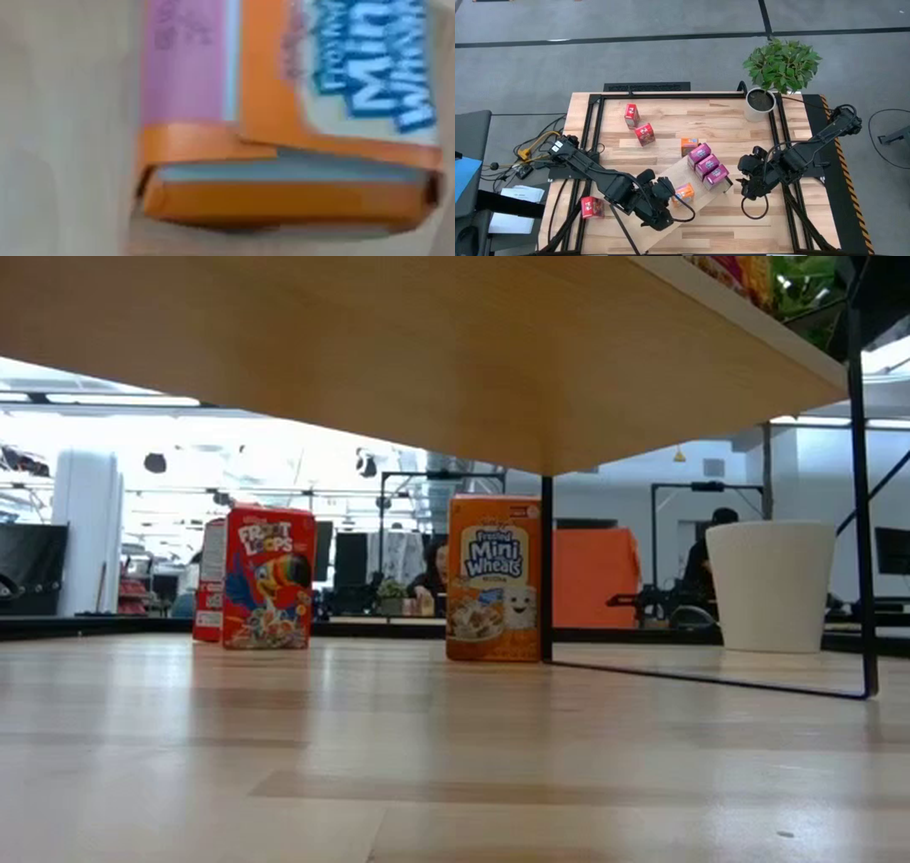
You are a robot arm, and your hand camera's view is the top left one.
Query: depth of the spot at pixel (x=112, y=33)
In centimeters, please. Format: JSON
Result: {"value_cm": 19.8}
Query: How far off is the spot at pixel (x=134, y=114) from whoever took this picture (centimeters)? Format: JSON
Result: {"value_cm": 19.1}
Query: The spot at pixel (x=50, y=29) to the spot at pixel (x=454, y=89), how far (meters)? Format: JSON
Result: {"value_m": 0.288}
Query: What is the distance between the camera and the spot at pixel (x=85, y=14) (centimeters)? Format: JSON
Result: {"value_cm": 19.7}
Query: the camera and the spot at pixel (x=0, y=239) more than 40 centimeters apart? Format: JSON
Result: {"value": false}
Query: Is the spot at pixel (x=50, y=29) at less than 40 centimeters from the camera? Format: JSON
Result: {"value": true}
